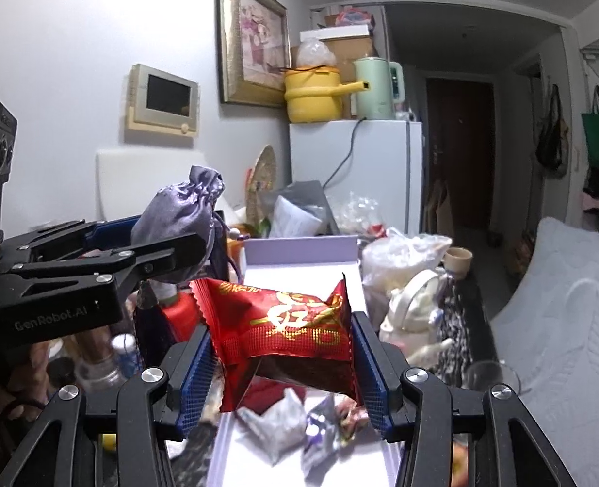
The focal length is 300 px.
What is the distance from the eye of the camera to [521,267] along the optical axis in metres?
1.883

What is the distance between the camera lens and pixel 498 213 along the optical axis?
3.123m

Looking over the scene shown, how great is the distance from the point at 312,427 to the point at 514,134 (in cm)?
353.2

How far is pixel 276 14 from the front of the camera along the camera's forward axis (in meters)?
0.970

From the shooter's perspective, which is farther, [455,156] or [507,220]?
[455,156]

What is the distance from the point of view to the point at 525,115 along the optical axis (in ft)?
7.284

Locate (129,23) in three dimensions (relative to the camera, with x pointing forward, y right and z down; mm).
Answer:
(459, -379, -501)

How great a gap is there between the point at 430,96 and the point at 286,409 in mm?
3828

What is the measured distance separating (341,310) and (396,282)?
0.472 metres

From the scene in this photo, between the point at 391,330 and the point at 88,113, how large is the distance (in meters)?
0.677

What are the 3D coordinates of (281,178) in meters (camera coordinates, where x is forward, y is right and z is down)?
(1.270, -0.076, -0.281)

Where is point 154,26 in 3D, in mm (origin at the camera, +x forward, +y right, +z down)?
(527, -348, -532)

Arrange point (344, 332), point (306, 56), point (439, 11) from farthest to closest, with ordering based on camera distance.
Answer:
point (439, 11)
point (306, 56)
point (344, 332)

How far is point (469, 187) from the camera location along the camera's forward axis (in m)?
3.292

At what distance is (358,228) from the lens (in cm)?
82.8

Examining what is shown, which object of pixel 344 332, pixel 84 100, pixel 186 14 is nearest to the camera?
pixel 344 332

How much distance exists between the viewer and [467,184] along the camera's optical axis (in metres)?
3.293

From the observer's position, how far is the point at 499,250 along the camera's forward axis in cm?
283.1

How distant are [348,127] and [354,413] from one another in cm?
94.8

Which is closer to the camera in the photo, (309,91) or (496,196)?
(309,91)

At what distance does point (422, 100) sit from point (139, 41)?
354.4cm

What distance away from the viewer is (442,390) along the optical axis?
70 millimetres

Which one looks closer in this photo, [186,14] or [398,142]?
[186,14]
